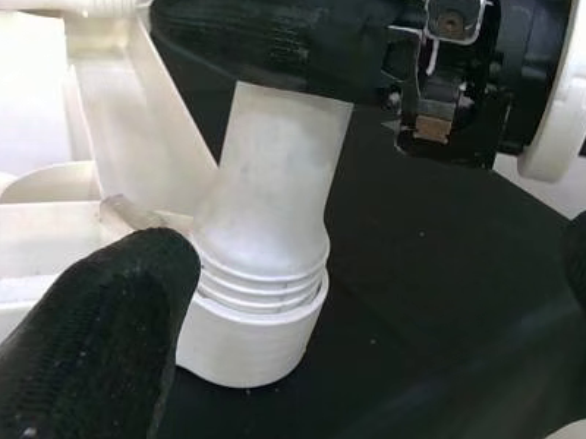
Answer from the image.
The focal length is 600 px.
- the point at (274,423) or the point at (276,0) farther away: The point at (274,423)
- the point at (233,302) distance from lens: 23 cm
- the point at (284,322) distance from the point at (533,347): 16 cm
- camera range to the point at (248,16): 14 cm
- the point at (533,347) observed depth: 32 cm
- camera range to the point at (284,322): 23 cm
